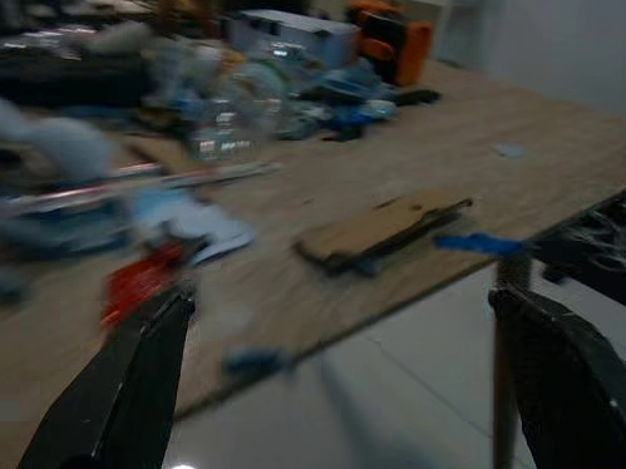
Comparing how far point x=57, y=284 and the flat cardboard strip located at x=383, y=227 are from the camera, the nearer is point x=57, y=284.
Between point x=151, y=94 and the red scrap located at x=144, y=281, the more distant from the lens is point x=151, y=94.
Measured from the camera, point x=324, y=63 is seventy centimetres away.
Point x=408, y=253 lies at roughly thirty-four centimetres from the camera.
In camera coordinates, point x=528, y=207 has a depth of forty-one centimetres.
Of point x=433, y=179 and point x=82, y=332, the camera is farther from point x=433, y=179.
